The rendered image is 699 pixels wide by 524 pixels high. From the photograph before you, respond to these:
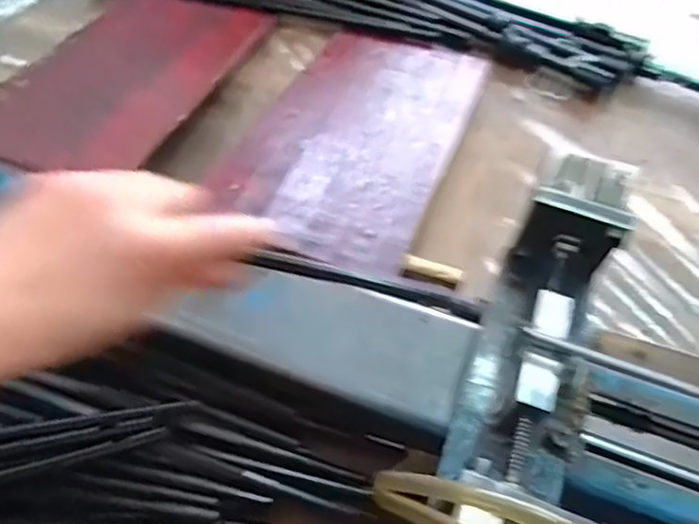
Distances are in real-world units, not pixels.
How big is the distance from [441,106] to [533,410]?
1.144 feet

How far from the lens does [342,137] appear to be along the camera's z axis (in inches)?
20.25

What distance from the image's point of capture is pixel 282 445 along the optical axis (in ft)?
1.29

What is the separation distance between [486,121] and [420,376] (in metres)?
0.33

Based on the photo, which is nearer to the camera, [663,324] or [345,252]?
[345,252]

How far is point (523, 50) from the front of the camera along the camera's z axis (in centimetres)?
66.4

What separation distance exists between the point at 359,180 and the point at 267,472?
0.756 feet

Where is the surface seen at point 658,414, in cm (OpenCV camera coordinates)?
(18.7, 9.3, 38.2)

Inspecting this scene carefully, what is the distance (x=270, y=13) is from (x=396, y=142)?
0.27 meters

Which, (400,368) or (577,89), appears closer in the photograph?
(400,368)

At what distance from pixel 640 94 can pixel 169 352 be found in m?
0.56

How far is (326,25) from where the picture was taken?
26.91 inches

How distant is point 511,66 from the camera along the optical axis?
0.66 meters

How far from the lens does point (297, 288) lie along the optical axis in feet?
1.32

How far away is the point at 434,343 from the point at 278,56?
1.330 ft

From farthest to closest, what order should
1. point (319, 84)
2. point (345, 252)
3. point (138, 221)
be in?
point (319, 84), point (345, 252), point (138, 221)

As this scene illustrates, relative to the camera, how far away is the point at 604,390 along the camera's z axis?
378 mm

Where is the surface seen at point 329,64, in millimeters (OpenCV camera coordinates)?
(-21, -199, 609)

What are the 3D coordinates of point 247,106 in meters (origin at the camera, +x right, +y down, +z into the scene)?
(-0.107, -0.163, 0.628)

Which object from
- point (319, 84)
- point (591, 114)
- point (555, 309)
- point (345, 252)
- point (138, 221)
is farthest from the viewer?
point (591, 114)

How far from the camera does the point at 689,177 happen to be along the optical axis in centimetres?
59.6

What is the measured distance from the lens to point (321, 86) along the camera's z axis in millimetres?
571
